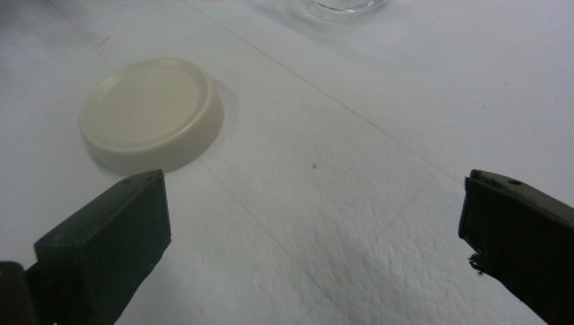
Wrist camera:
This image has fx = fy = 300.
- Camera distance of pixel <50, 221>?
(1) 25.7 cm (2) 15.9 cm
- 2
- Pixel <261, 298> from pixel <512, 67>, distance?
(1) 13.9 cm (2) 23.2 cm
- 2
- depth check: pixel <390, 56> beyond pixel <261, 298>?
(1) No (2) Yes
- 2
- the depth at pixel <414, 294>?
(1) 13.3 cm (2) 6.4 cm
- 1
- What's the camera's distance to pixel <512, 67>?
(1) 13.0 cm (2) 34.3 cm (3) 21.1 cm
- 3
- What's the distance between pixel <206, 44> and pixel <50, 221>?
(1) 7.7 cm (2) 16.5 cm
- 2
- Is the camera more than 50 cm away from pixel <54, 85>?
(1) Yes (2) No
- 2
